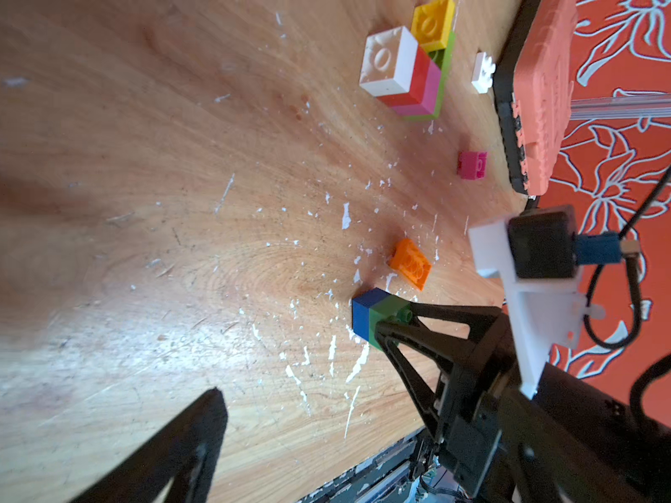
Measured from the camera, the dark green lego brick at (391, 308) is 237 millimeters away.
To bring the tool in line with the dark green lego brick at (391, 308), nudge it right.
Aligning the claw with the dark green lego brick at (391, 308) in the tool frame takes 26 millimeters right and 64 millimeters down.
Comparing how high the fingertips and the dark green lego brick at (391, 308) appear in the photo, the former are lower.
